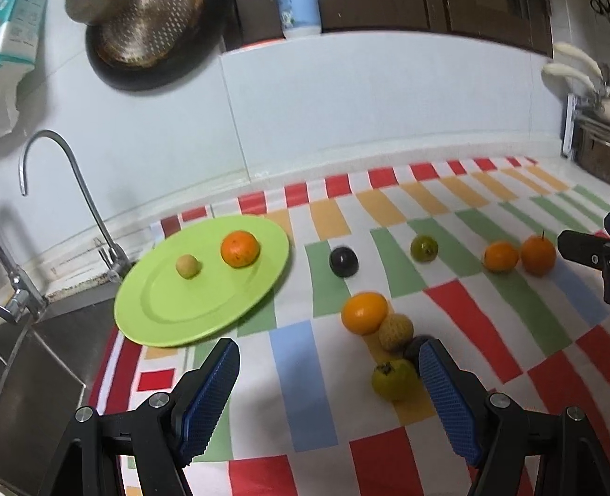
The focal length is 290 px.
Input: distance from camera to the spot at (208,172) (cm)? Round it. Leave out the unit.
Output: 42
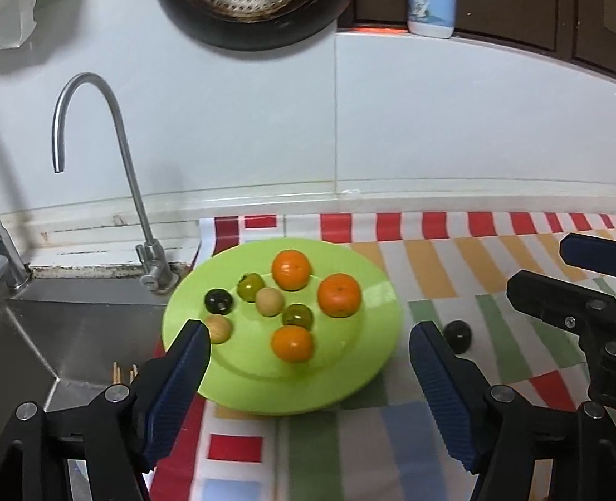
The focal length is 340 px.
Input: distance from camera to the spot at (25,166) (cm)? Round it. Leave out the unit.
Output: 38
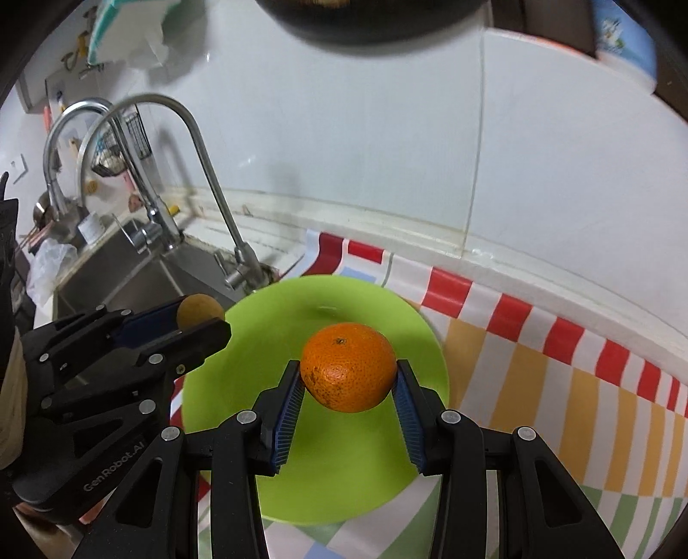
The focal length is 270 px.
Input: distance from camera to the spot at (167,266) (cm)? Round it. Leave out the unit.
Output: 39
